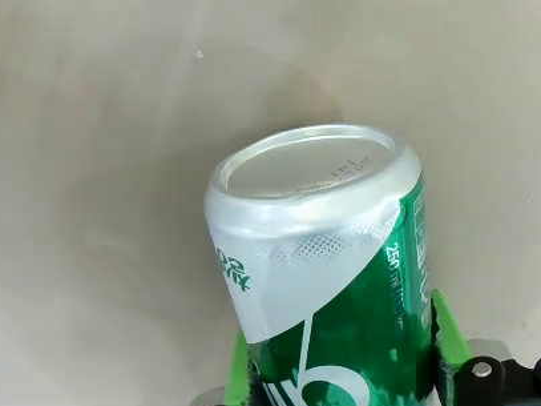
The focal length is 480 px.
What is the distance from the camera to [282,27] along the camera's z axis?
122 millimetres

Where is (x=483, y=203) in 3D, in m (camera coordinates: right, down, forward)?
(0.067, 0.000, 0.143)

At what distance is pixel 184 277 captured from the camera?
0.159 meters

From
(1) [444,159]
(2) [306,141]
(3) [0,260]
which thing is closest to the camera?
(2) [306,141]

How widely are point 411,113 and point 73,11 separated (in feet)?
0.329

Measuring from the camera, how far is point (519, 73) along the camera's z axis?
12.3 cm

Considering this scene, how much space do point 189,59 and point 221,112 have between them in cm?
1.7

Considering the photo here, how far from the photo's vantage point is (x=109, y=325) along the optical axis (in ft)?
0.560

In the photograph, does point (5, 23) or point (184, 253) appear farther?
point (184, 253)

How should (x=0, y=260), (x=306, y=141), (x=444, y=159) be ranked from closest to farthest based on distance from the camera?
(x=306, y=141) < (x=444, y=159) < (x=0, y=260)

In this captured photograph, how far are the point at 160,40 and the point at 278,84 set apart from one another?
0.035 m

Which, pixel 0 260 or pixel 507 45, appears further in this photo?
pixel 0 260

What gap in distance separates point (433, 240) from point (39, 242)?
13.4 centimetres

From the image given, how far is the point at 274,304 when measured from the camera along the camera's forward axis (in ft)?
0.337

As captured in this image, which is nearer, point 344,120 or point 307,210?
point 307,210

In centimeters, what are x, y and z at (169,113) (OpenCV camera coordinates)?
(-2.9, -2.5, 13.4)

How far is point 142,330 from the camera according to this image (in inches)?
6.74

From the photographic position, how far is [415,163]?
10.2 centimetres

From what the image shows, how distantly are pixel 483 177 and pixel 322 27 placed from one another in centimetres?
6.8

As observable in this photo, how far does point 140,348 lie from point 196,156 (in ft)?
0.273

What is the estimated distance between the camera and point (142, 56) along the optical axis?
0.126 meters

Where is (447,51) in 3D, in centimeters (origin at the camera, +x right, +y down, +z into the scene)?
(4.8, -4.2, 12.2)

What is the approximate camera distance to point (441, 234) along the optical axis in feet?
0.487
